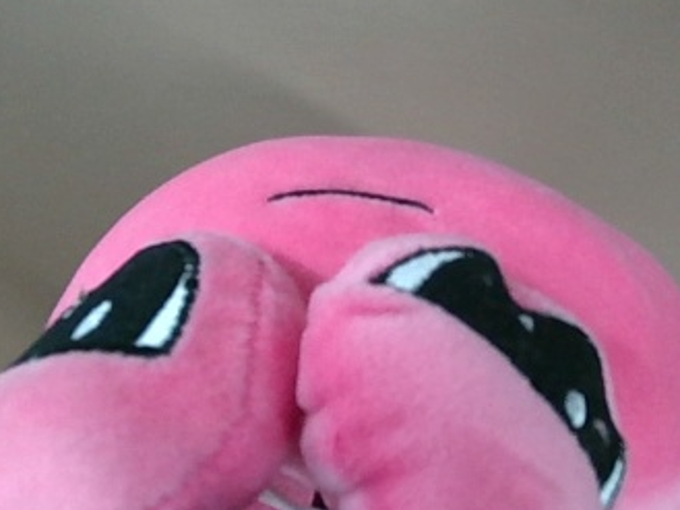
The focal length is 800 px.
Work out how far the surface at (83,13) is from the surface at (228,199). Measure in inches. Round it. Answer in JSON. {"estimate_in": 9}
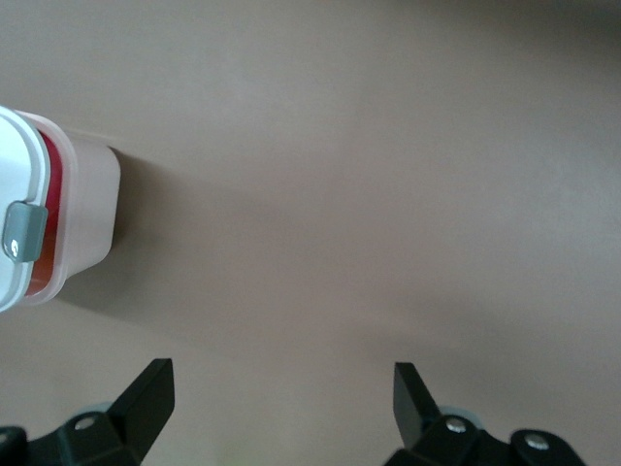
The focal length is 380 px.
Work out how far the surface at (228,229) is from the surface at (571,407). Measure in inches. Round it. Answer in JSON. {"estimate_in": 22}
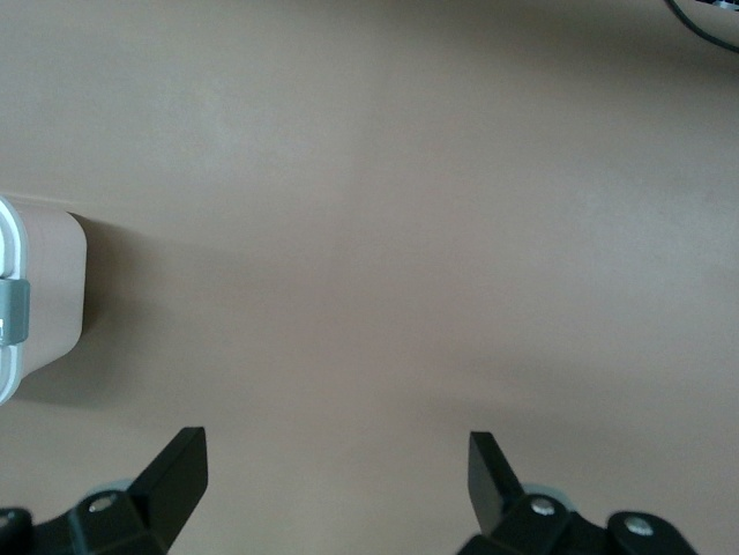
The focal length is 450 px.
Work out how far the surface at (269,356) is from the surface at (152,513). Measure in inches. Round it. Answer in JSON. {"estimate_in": 17}
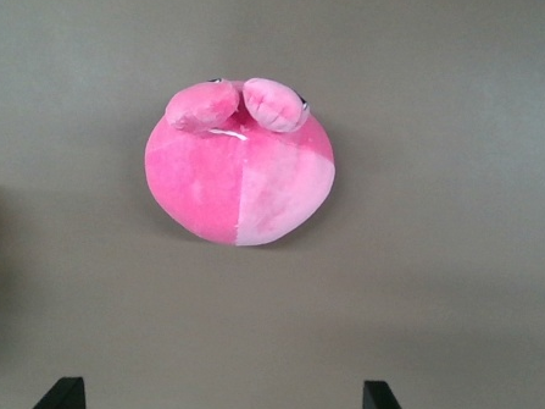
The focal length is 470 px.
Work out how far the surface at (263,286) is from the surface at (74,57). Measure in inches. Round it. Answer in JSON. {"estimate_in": 13}
